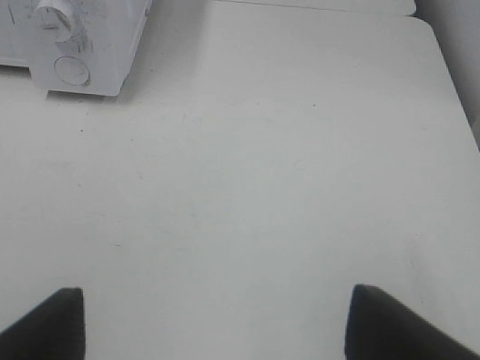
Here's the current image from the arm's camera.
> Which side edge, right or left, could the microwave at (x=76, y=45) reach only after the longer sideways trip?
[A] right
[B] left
[A]
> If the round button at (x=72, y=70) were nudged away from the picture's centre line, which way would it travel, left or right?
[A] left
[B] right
[A]
